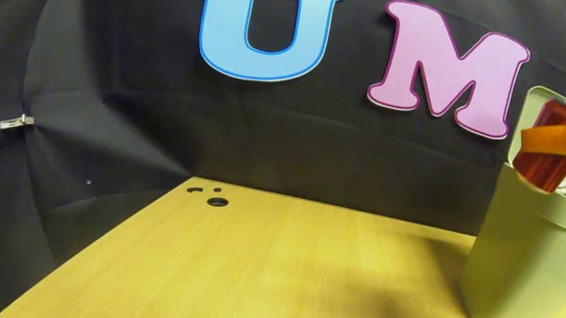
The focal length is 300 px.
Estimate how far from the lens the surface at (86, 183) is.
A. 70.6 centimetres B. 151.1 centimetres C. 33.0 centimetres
A
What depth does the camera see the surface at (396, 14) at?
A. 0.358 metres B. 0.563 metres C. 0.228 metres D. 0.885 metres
B
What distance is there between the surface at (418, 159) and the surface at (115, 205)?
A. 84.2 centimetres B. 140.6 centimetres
A
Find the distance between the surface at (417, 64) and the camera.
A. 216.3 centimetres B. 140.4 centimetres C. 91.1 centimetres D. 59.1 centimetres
D
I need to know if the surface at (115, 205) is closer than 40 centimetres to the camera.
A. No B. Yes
A
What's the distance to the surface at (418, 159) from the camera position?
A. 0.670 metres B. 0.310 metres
A
